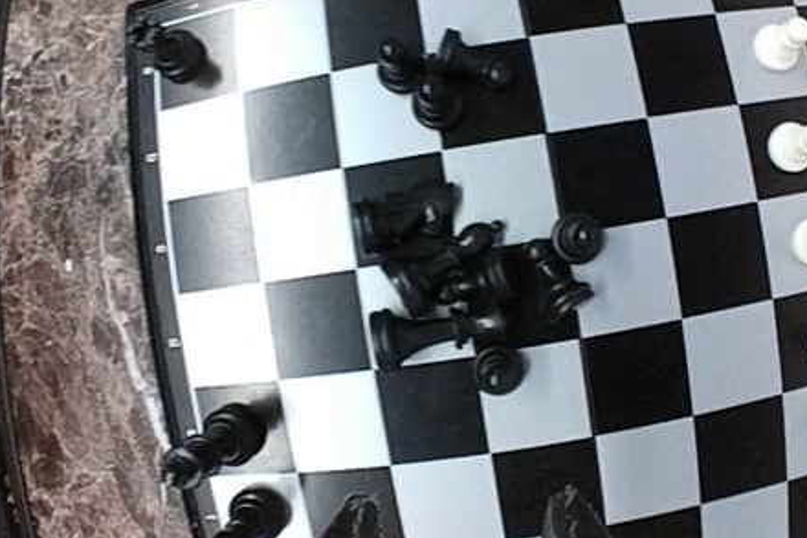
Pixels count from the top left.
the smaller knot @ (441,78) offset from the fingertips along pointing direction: 12.0cm
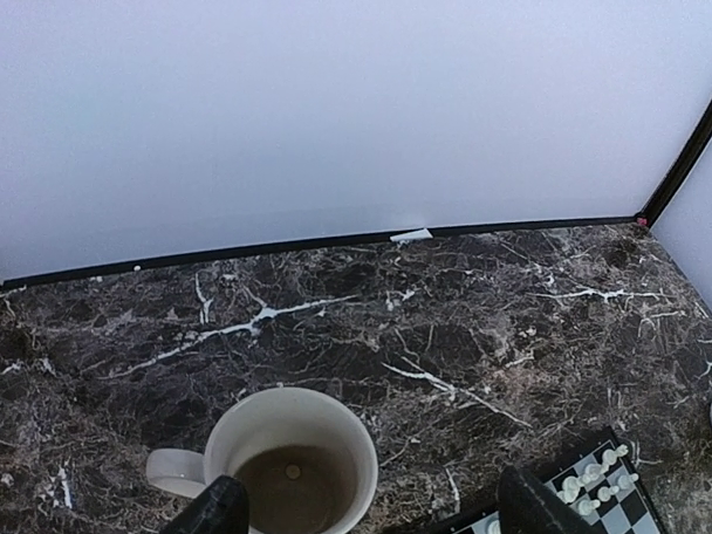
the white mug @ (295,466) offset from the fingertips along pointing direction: 15.5cm
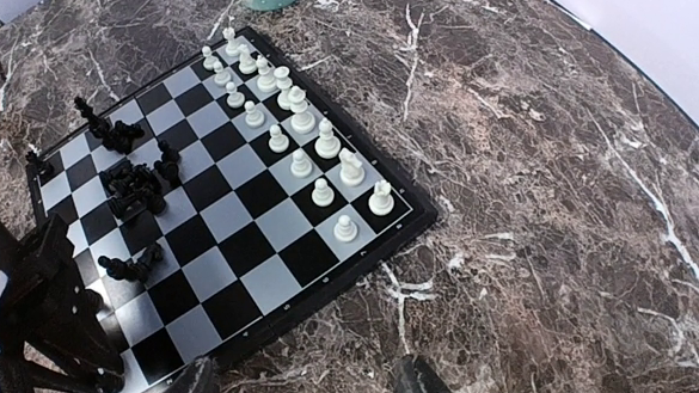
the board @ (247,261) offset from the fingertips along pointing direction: 16.3cm
